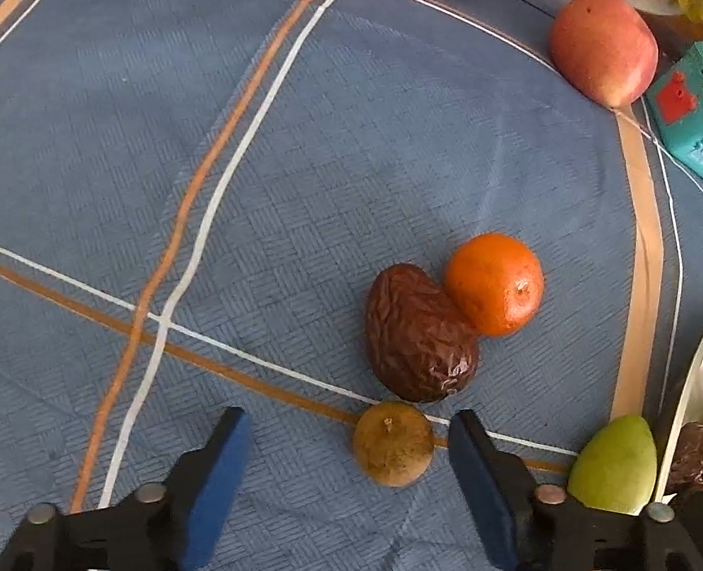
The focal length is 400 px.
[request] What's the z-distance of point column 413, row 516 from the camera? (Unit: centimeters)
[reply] 12 centimeters
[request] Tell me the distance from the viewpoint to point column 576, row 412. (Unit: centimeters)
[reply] 14 centimeters
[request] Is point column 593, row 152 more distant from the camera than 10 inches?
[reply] no
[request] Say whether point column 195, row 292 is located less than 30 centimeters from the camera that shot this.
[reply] yes
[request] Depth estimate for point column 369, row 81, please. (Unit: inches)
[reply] 6 inches
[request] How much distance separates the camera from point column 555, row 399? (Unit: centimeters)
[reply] 14 centimeters
